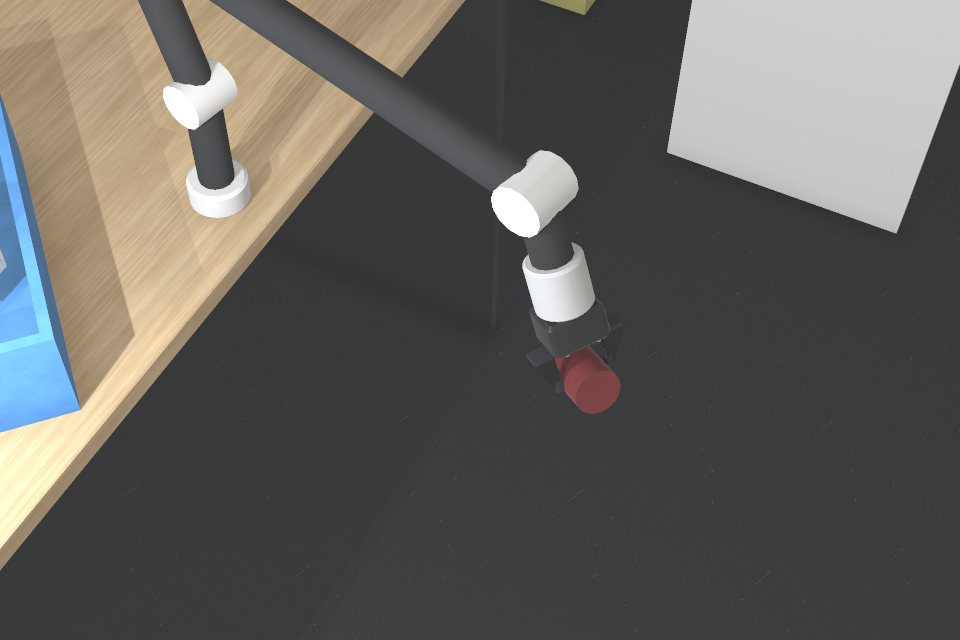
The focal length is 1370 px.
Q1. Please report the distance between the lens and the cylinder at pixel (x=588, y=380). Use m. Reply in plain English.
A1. The cylinder at pixel (x=588, y=380) appears at a camera distance of 1.32 m.

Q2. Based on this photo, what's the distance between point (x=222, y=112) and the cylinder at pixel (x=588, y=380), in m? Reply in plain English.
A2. Straight-line distance, point (x=222, y=112) to the cylinder at pixel (x=588, y=380): 0.51 m.

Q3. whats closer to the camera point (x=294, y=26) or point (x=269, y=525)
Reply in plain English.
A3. Comparing how far point (x=294, y=26) and point (x=269, y=525) are from the camera, the nearer is point (x=294, y=26).

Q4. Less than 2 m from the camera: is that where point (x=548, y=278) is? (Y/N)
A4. Y

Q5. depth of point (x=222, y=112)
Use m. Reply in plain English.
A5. The camera's distance to point (x=222, y=112) comes out to 1.50 m.

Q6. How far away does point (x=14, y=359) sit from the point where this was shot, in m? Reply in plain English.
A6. The distance from the camera to point (x=14, y=359) is 1.32 m.

